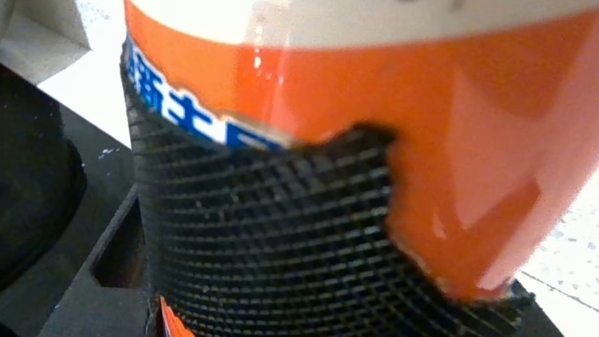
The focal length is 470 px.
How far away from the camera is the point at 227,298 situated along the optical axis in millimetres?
66

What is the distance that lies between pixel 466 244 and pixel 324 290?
19 mm

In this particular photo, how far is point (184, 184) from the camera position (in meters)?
0.060

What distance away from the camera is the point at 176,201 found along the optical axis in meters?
0.062

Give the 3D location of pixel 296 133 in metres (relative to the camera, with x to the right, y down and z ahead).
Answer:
(0.000, -0.004, 0.051)

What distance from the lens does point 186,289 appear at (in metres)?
0.069

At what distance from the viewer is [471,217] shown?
5.7 cm

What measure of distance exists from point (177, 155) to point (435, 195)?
31mm

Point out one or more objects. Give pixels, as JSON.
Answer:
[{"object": "orange detergent bottle", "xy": [424, 125]}]

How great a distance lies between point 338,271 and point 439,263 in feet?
0.042

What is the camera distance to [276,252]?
0.196ft

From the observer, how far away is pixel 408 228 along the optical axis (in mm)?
58

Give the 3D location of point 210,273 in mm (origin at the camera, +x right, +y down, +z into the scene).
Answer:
(-13, 15, 65)

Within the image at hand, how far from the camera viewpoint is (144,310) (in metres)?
0.079
